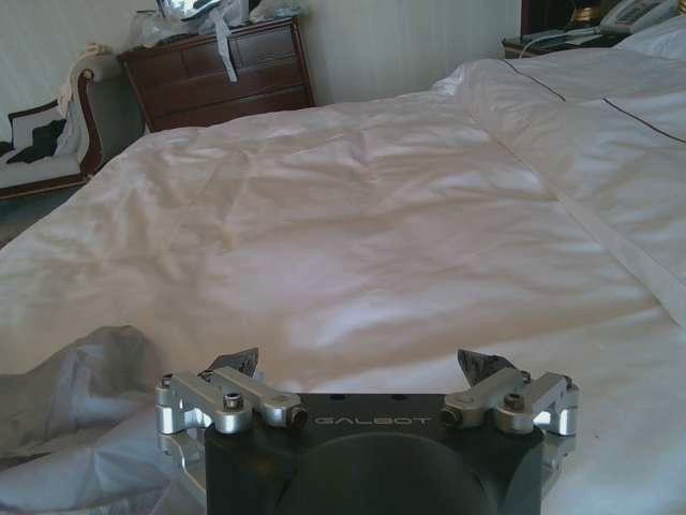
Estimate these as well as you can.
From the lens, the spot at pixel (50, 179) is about 110.2 inches away.
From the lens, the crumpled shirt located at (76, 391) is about 15.5 inches away.
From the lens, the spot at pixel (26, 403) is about 16.7 inches away.
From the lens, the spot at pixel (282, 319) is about 19.9 inches away.
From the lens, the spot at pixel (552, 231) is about 21.1 inches away.
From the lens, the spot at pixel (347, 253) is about 23.0 inches away.
